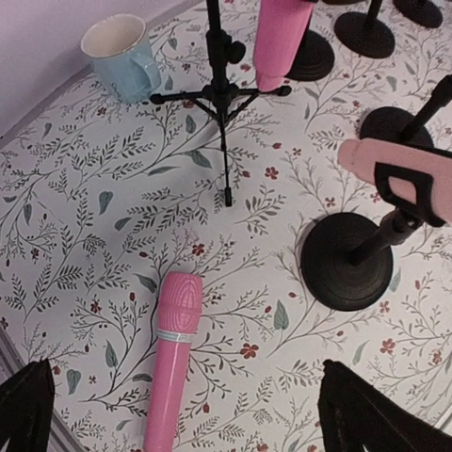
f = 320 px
Input: How far in front of the end effector tip, along its axis, is the light blue mug?
Output: 375 millimeters from the fingertips.
Input: How far in front of the end effector tip, along its axis, is the tripod at pixel (225, 51)?
Output: 241 millimeters from the fingertips.
Input: How far in front of the end effector tip, along its axis, is the pink plastic microphone at pixel (181, 297)?
Output: 184 millimeters from the fingertips.
Input: In the wrist-mounted camera's frame, is an up or a down shift needed to point at the tripod at pixel (225, 51)?
Output: Move the hand up.
